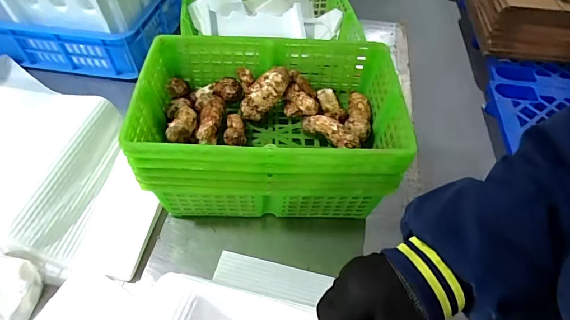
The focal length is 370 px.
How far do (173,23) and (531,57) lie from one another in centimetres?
160.4

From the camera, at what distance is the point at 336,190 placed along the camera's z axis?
1.572ft

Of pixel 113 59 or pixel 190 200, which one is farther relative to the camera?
pixel 113 59

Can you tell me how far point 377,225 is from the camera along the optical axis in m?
0.595

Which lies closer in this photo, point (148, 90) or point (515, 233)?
point (515, 233)

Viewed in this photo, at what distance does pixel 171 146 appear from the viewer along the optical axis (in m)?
0.407

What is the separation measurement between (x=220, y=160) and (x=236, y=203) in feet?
0.372

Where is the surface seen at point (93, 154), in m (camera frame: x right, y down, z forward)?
(-0.301, -0.008, 0.574)

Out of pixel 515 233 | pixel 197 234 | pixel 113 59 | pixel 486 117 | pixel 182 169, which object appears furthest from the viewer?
pixel 486 117

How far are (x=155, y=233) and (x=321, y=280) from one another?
25.4 cm

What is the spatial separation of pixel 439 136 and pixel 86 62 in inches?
61.34

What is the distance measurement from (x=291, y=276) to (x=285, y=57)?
32.7 centimetres

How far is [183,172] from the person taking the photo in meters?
0.440

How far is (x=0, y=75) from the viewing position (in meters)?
0.714

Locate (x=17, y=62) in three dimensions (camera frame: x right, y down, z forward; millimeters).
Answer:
(-535, -194, 730)

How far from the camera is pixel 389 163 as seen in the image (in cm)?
43.3

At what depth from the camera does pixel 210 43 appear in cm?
53.6

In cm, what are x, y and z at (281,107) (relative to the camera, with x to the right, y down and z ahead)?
(-0.6, -8.3, 57.1)

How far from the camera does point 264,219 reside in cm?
56.6

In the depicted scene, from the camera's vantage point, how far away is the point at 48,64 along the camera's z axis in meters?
0.733

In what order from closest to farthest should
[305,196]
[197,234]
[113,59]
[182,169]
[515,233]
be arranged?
[515,233]
[182,169]
[305,196]
[197,234]
[113,59]

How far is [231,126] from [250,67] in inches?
4.45

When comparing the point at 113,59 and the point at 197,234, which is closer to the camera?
the point at 197,234
